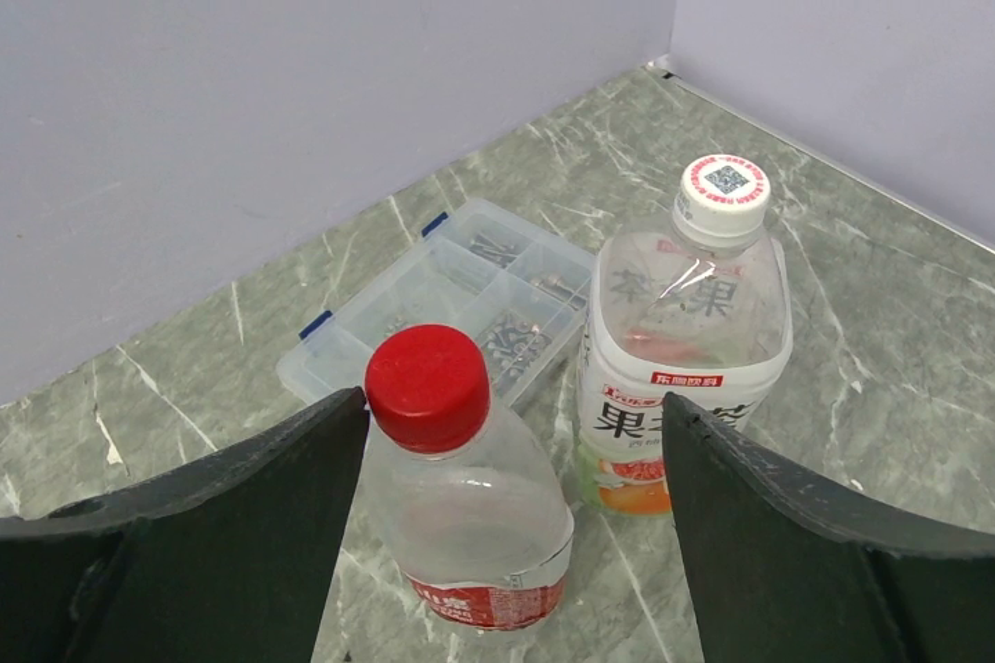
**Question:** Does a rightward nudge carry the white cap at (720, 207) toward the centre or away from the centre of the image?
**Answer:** Away from the centre

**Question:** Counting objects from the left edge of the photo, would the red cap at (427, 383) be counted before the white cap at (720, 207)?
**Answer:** Yes

